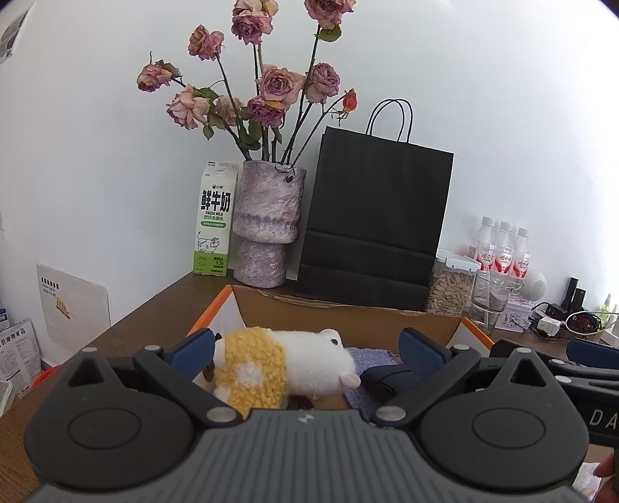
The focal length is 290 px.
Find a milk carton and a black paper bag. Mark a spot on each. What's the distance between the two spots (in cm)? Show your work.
Milk carton: at (218, 185), depth ≈ 54.1 cm
Black paper bag: at (379, 199), depth ≈ 51.5 cm
Offset across the image ≈ 31.1 cm
Depth offset = 54.1 - 51.5 = 2.6 cm
Distance = √(offset across the image² + depth offset²) = √(31.1² + 2.6²) = 31.2 cm
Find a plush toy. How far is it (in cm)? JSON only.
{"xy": [261, 365], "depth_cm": 19.9}
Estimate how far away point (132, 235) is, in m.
0.68
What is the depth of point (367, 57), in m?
0.54
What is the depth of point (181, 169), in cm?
63.1
